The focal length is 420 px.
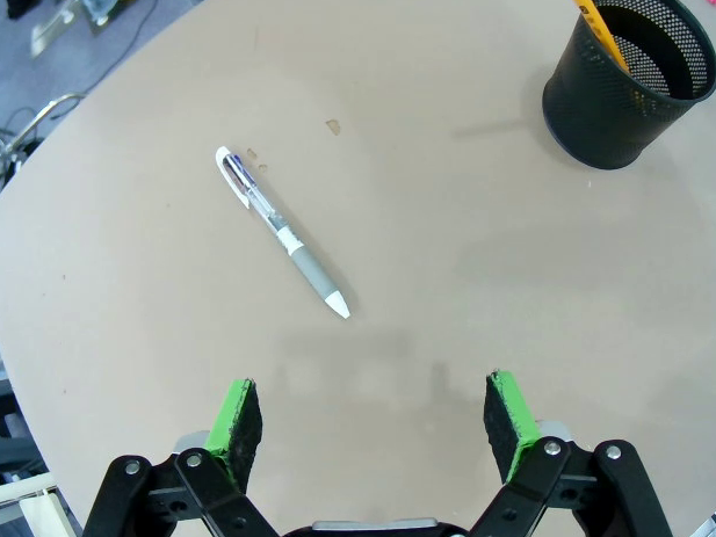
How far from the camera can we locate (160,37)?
0.986 feet

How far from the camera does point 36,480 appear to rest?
703 millimetres

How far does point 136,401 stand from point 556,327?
28.5 cm

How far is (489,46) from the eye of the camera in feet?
0.846

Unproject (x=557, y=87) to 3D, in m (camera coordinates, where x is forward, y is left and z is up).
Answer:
(0.217, -0.120, 0.109)

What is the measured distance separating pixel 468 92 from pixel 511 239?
10.2 cm

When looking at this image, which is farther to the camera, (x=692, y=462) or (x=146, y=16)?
(x=146, y=16)

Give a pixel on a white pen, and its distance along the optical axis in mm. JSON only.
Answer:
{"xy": [281, 231], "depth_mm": 252}

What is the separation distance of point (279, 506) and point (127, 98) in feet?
1.100

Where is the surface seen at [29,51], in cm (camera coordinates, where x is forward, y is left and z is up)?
(153.3, 176.4, 117.1)

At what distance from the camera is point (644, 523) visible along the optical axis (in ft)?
0.199

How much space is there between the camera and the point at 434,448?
231mm

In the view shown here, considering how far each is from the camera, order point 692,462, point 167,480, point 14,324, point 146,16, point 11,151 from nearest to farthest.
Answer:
1. point 167,480
2. point 692,462
3. point 14,324
4. point 11,151
5. point 146,16

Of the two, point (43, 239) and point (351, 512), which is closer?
point (351, 512)

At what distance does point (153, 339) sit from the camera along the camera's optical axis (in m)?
0.266

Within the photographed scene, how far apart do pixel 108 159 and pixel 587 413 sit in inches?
15.41

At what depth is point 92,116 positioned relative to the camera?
301 millimetres

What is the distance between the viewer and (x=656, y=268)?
22.4cm
